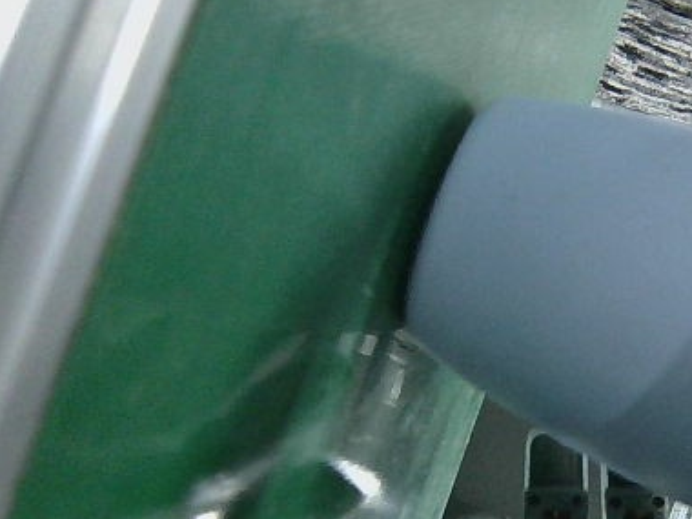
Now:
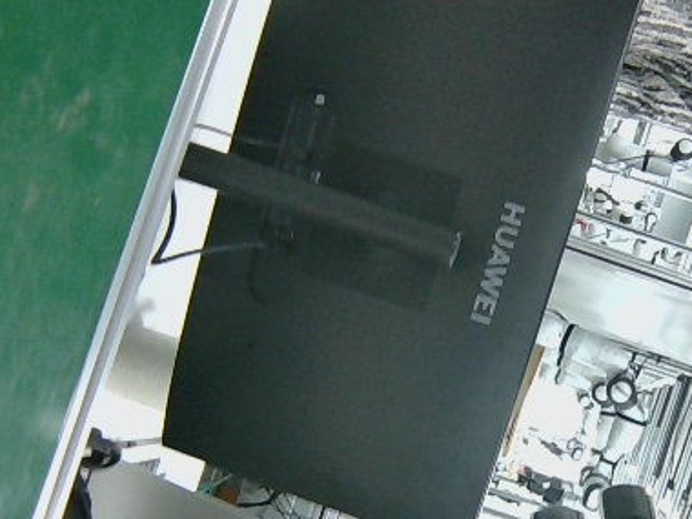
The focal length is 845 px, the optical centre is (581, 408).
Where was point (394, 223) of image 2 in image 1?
out of view
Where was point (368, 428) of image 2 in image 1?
out of view
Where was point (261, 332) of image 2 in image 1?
out of view
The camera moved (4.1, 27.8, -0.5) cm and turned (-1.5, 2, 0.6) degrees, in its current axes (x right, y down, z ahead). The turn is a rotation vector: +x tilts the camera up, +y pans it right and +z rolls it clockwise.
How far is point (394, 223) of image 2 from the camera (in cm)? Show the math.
Same point in image 1: out of view, so can't triangulate
Depth ≈ 65.2 cm
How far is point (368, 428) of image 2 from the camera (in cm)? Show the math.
Same point in image 1: out of view, so can't triangulate
Depth ≈ 74.9 cm
